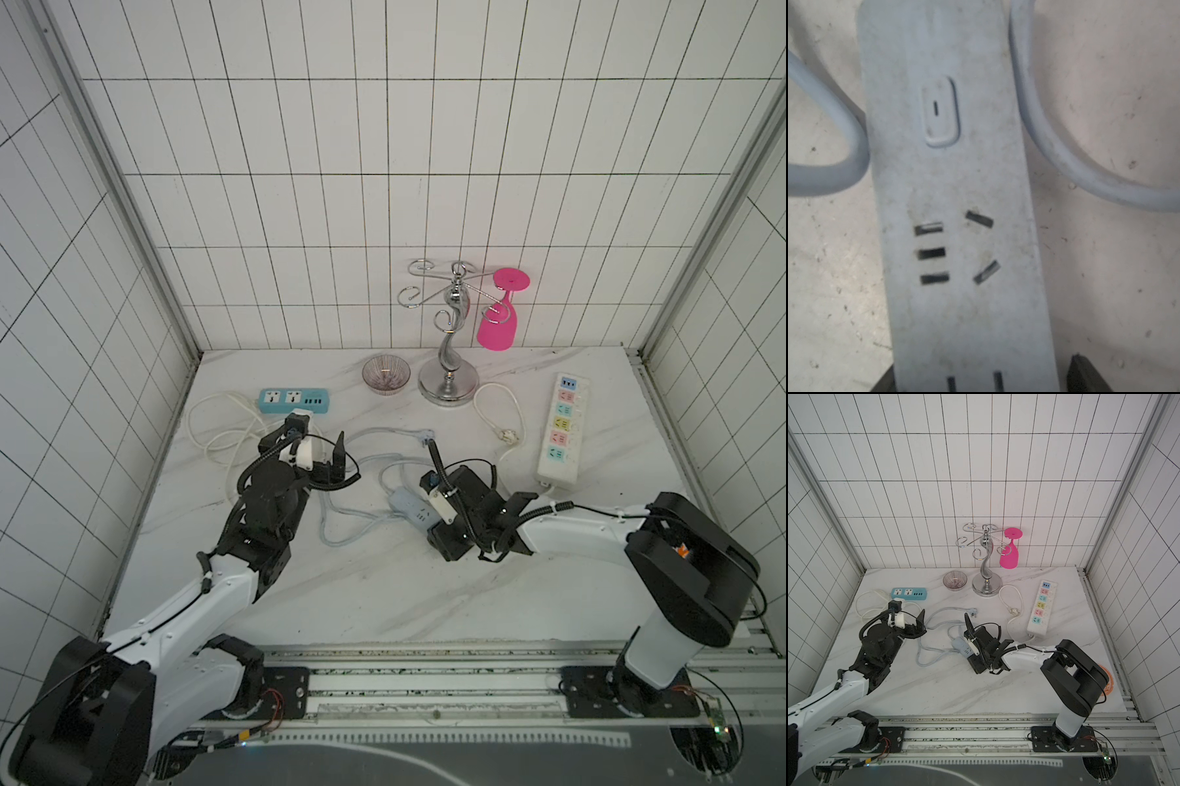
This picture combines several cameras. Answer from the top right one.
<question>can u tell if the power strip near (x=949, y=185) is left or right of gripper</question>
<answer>left</answer>
